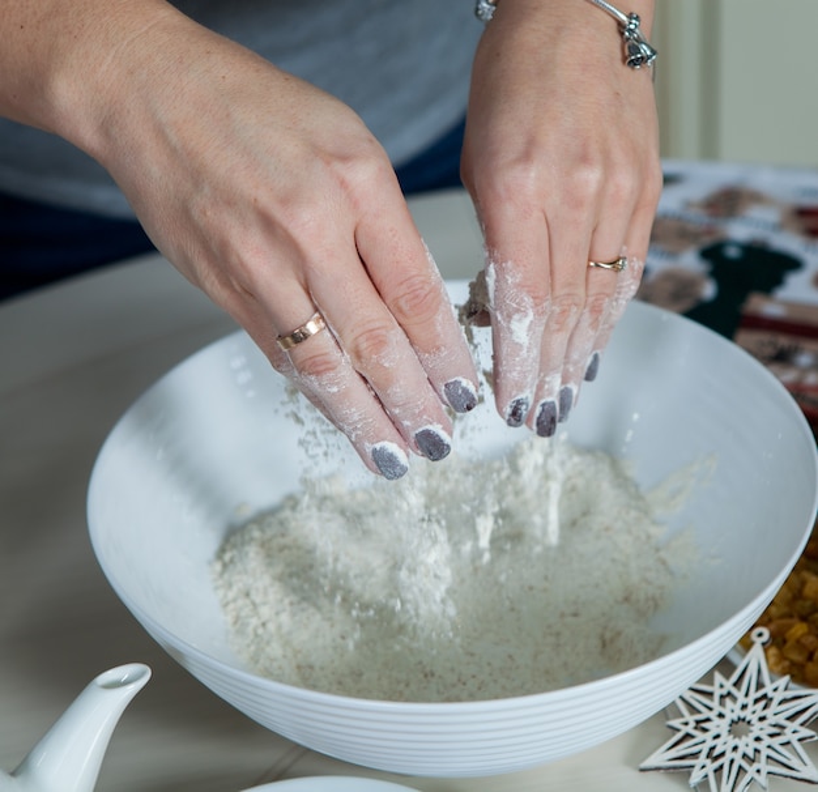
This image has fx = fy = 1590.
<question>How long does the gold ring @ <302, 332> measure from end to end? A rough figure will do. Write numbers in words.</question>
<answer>two centimetres</answer>
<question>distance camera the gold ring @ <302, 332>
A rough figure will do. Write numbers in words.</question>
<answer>fifty-nine centimetres</answer>
